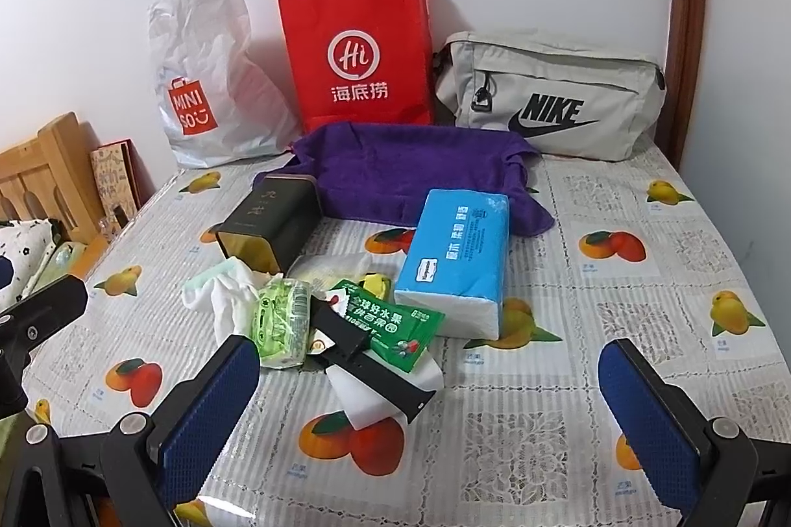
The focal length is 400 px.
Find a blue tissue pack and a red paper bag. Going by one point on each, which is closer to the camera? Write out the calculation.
Blue tissue pack: at (451, 274), depth ≈ 33.7 cm
Red paper bag: at (357, 39), depth ≈ 57.8 cm
Compare the depths: 33.7 < 57.8
Closer to the camera: blue tissue pack
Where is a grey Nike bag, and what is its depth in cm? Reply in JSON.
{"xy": [570, 98], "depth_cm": 55.9}
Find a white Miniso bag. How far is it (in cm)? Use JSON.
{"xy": [224, 112], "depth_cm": 56.9}
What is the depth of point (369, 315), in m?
0.336
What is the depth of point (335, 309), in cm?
33.9
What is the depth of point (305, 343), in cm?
31.6
